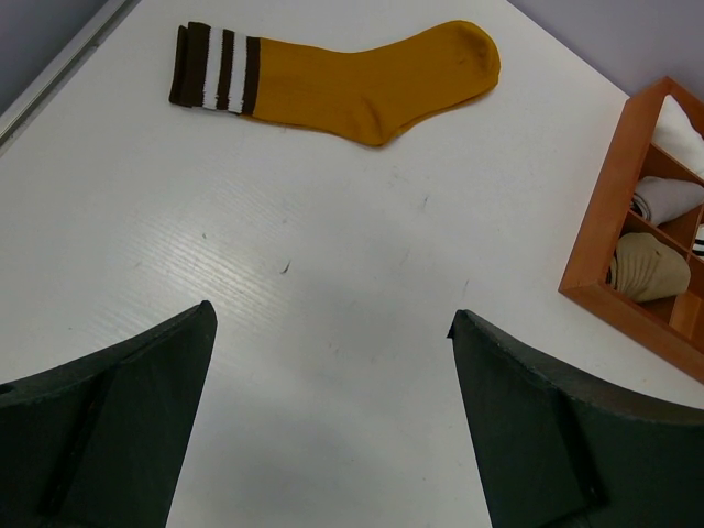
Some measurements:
Which vertical line of a 3x3 composition grid lies farther from the striped cuff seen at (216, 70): right or left? Right
For an arm entering from the right edge of the camera's view, which of the sock seen at (365, 98) or the striped cuff is first in line? The sock
